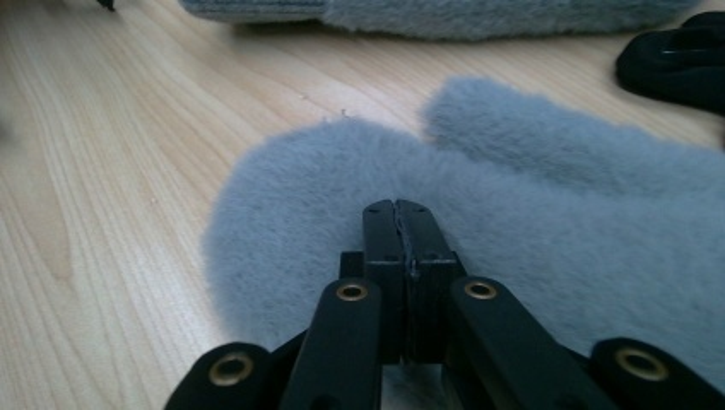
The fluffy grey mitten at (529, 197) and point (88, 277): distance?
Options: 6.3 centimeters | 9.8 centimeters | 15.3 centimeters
15.3 centimeters

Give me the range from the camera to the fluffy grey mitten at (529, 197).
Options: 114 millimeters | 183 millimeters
114 millimeters

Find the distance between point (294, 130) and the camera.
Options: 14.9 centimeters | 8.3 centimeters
14.9 centimeters

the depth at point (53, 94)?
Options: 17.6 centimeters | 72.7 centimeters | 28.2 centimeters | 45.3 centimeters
17.6 centimeters

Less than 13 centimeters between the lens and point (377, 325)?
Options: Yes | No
Yes

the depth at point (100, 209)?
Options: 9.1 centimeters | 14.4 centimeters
14.4 centimeters

